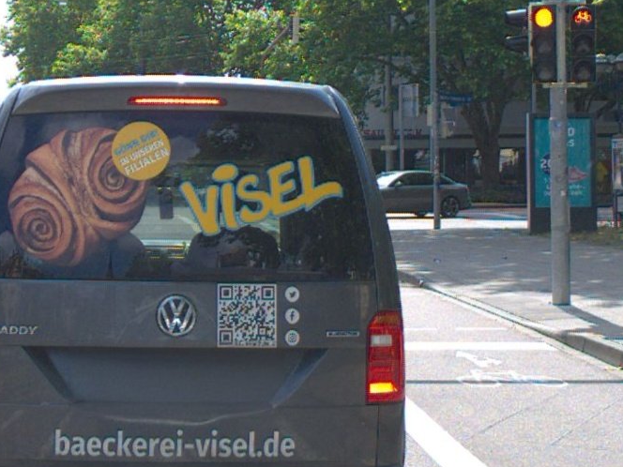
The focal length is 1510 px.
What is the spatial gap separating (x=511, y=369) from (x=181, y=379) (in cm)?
736

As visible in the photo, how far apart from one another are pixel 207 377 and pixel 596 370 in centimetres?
741

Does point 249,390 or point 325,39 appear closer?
point 249,390

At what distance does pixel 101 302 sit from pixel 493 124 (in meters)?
73.8

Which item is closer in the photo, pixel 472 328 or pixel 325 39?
pixel 472 328

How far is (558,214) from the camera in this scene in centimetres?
3150

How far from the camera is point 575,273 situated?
20.8 m

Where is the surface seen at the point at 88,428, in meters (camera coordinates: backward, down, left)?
(-4.99, 0.62, 0.74)

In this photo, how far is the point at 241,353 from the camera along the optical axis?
5042 mm

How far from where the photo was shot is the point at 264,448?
4.96 m

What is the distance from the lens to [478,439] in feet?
29.8

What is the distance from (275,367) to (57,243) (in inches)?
32.3

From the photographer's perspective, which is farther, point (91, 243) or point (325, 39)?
point (325, 39)

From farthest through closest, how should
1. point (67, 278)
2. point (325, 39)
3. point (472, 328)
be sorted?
point (325, 39) > point (472, 328) > point (67, 278)

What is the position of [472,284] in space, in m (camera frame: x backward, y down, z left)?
(-19.72, 0.62, -2.05)

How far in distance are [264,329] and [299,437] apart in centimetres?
36

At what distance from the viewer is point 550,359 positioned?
41.6 feet

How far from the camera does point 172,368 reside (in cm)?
503

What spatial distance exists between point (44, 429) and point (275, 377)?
78 centimetres

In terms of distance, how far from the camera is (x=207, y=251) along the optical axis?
7.35 metres

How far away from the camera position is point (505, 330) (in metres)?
14.7

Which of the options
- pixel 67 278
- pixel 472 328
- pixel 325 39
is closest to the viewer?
pixel 67 278

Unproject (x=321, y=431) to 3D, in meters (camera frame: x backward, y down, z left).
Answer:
(-5.04, 0.62, -0.03)
